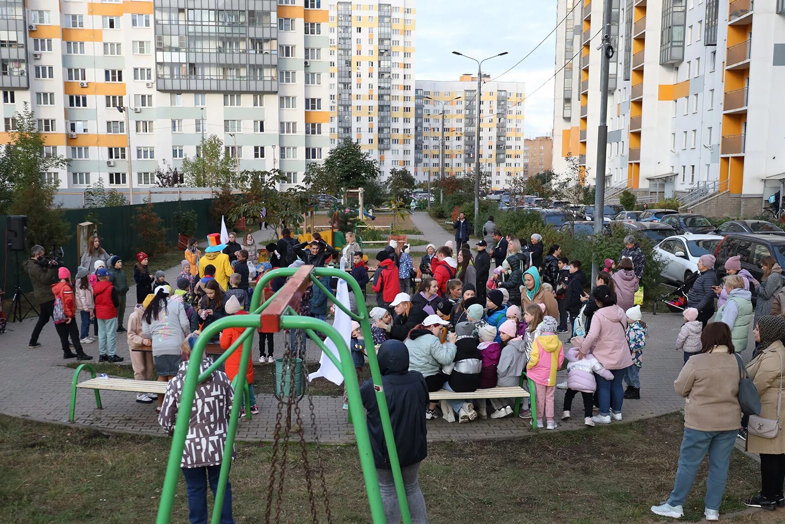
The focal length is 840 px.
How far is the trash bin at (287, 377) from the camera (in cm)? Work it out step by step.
Edge pixels: (285, 356), (285, 398)
Physical size ≈ 29.4 cm
Size in the image = 398 - 356 = 42 px
Depth = focal length · physical size / size in the image = 840 · 29.4 / 42 = 588.0 cm
